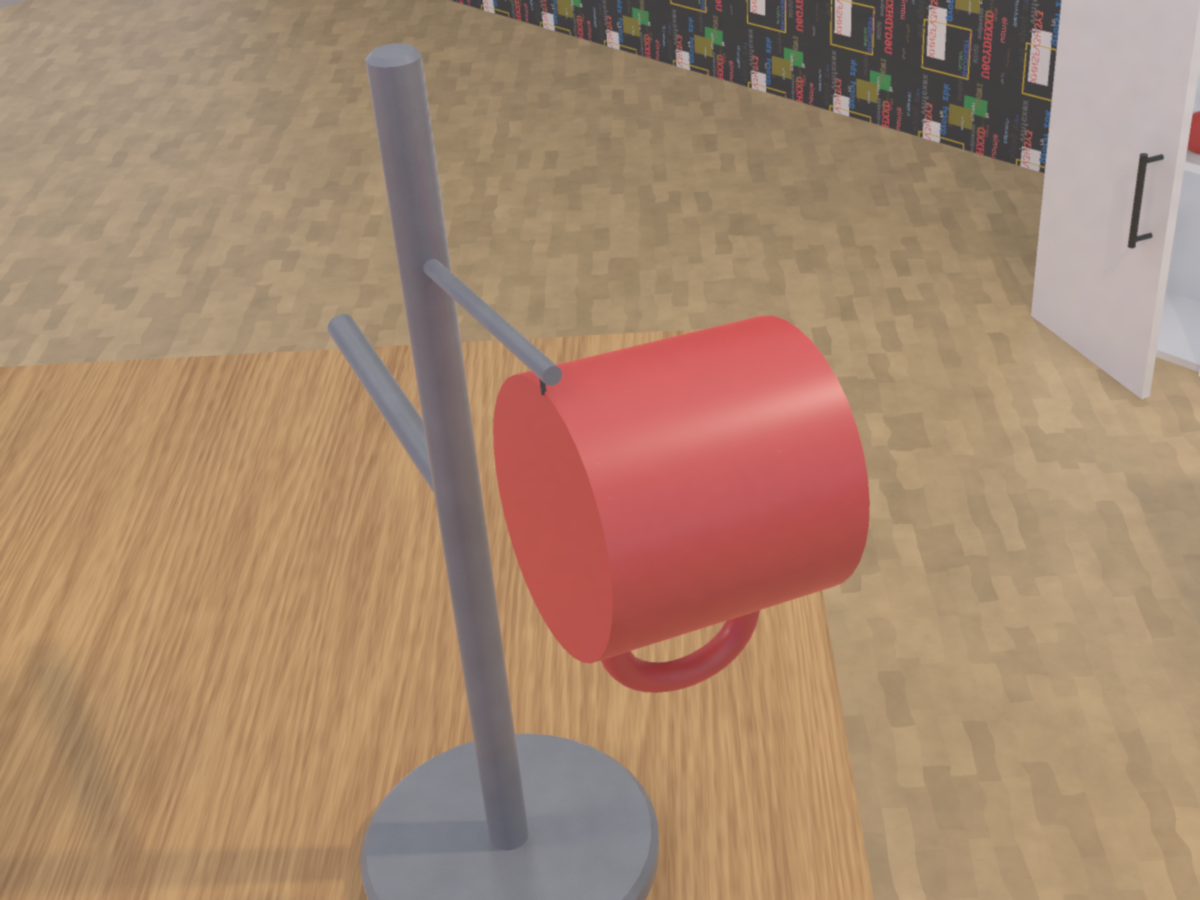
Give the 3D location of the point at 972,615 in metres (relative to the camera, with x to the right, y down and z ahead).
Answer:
(0.452, 0.201, 1.883)

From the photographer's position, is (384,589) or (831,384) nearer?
(831,384)

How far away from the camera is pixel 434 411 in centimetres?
52.4

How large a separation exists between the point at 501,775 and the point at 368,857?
0.074m

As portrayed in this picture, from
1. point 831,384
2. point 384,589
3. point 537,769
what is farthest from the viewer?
point 384,589

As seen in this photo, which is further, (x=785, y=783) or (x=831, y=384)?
(x=785, y=783)

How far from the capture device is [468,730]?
725mm

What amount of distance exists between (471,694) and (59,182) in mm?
2882

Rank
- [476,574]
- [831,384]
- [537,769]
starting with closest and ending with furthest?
[831,384] → [476,574] → [537,769]

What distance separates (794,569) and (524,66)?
3271 millimetres

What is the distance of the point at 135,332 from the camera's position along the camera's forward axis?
263.4cm

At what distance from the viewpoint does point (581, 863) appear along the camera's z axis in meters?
0.636

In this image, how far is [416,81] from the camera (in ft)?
1.518

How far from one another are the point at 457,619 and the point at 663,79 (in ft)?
9.860

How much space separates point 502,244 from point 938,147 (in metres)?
0.895

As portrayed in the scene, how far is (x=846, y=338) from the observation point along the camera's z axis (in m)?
2.452

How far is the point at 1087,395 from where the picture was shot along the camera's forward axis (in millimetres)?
2268

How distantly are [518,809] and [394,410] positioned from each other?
0.173m

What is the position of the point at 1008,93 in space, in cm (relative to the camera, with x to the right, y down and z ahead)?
(76.0, -66.4, 288.7)

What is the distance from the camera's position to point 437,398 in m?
0.521

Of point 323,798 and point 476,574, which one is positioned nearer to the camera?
point 476,574

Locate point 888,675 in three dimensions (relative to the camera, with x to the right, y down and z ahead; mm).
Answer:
(336, 263, 1806)

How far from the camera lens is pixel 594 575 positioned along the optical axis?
1.396ft
